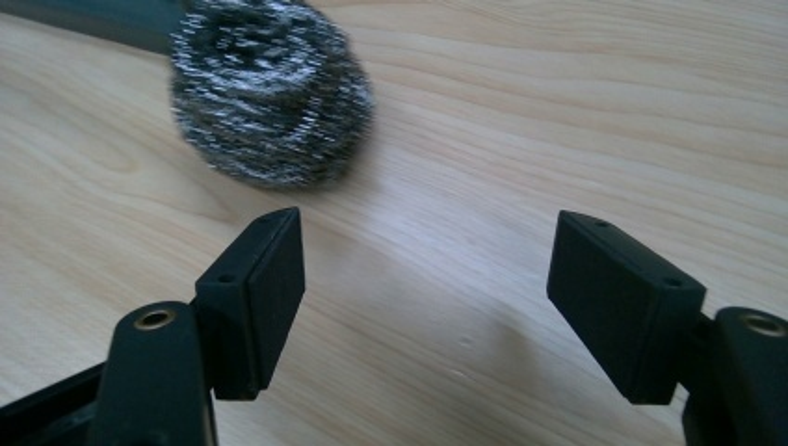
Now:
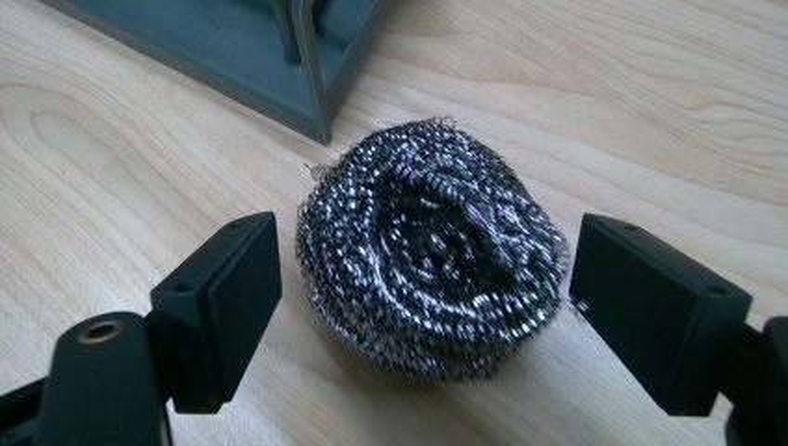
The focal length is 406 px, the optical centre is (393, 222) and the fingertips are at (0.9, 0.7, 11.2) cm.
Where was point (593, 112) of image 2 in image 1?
[427, 13]
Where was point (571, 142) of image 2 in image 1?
[411, 35]
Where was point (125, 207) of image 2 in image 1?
[44, 132]
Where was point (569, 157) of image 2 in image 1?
[411, 44]
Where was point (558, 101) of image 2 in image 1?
[398, 10]
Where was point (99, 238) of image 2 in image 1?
[21, 156]
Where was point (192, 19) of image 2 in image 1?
out of view
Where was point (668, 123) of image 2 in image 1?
[488, 12]
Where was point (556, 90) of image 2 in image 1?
[398, 3]
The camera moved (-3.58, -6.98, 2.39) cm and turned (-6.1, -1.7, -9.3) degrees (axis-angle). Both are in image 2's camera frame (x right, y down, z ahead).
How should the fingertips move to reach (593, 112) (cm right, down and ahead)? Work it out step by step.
Match in image 1: (427, 13)
Lens distortion: small
Without the rotation = (427, 13) rotated by (6.1, 1.7, 9.3) degrees = (481, -36)
Shift in y = -36 − 112 = -148 px
Pixels from centre = -36 − 222 = -258 px
Depth = (focal length × move down − pixels from centre × move ahead) / shift = (406 × (-6.98) − (-258) × 2.39) / (-148) = (-2833.88 − (-616.62)) / (-148) = -2217.26 / (-148) = 15.0 cm
Right of the camera = (x − centre x) × depth / focal length = (593 − 393) × 15.0 / 406 = 7.4 cm
Down from the camera = (y − centre y) × depth / focal length = (112 − 222) × 15.0 / 406 = -4.1 cm
Offset = (right, down, depth) − fingertips = (7.4, -4.1, 15.0) − (0.9, 0.7, 11.2) = (6.5, -4.8, 3.8) cm
Between the fingers? no
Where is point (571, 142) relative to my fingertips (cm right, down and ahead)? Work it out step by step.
Match in image 1: (411, 35)
Lens distortion: small
Without the rotation = (411, 35) rotated by (6.1, 1.7, 9.3) degrees = (460, -14)
Shift in y = -14 − 142 = -156 px
Pixels from centre = -14 − 222 = -236 px
Depth = (focal length × move down − pixels from centre × move ahead) / shift = (406 × (-6.98) − (-236) × 2.39) / (-156) = (-2833.88 − (-564.04)) / (-156) = -2269.84 / (-156) = 14.6 cm
Right of the camera = (x − centre x) × depth / focal length = (571 − 393) × 14.6 / 406 = 6.4 cm
Down from the camera = (y − centre y) × depth / focal length = (142 − 222) × 14.6 / 406 = -2.9 cm
Offset = (right, down, depth) − fingertips = (6.4, -2.9, 14.6) − (0.9, 0.7, 11.2) = (5.5, -3.6, 3.4) cm
Between the fingers? no
